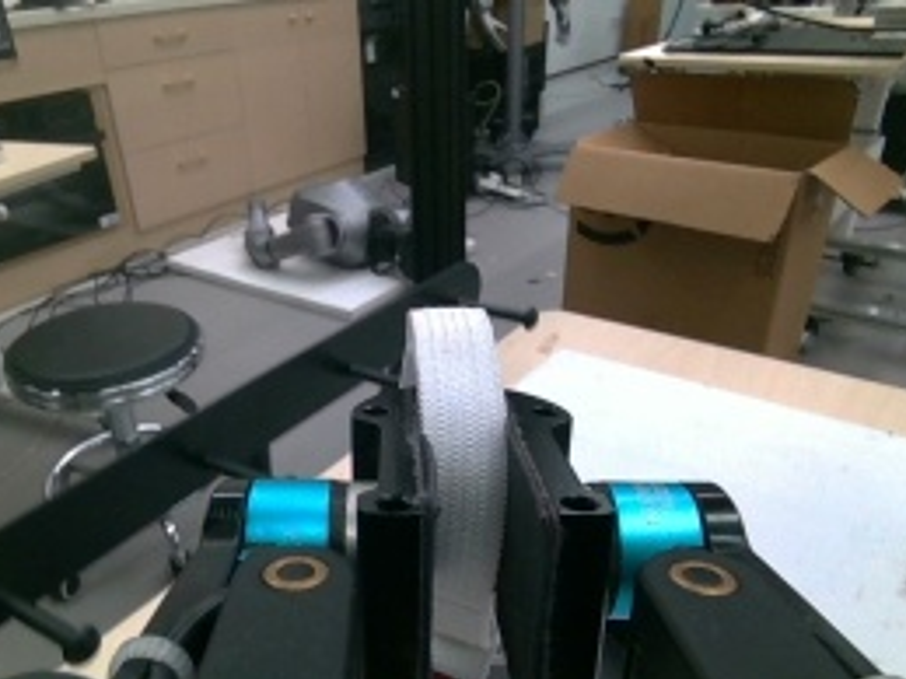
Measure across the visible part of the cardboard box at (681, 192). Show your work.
Actual span ≈ 59.0 cm
Edge pixels: (563, 169), (827, 221)
Apparent span = √((827 - 563)² + (221 - 169)²) = 269 px
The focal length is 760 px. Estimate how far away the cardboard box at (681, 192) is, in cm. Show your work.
Distance from the camera = focal length · actual span / apparent span = 760 · 59.0 / 269 = 166.7 cm
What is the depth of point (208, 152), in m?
2.949
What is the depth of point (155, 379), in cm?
119.0
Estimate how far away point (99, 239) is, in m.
2.686
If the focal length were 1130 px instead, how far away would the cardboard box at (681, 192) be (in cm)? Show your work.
Distance from the camera = focal length · actual span / apparent span = 1130 · 59.0 / 269 = 247.8 cm
